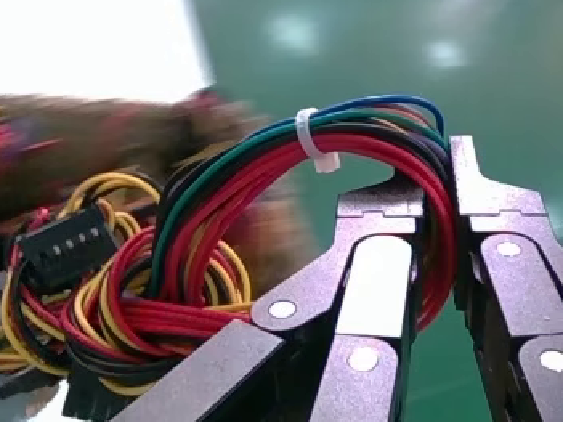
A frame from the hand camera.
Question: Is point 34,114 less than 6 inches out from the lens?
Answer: Nope

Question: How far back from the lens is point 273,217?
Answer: About 16.3 inches

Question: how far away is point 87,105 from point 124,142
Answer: About 1.3 inches

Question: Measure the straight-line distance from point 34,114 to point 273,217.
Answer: About 5.5 inches

